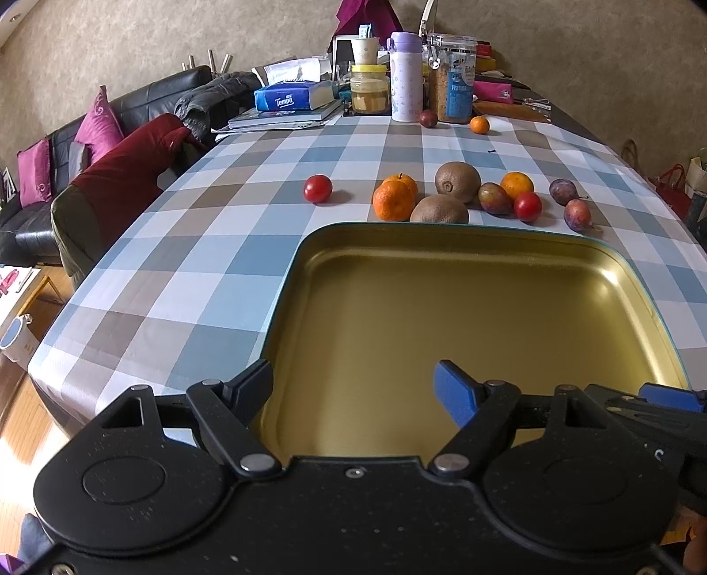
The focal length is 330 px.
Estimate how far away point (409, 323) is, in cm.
25.1
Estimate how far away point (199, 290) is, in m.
0.298
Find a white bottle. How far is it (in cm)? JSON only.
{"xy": [403, 44], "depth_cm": 50.0}
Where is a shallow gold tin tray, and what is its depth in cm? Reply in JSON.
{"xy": [376, 302], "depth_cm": 26.9}
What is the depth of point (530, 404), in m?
0.089
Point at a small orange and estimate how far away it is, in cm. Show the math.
Location: (393, 202)
Opposite edges: (372, 200), (413, 200)
Size in pixels = 413 - 372 = 41 px
Physical size ≈ 4.3 cm
Distance from the camera = focal length × physical size / size in pixels = 330 × 4.3 / 41 = 34.6 cm
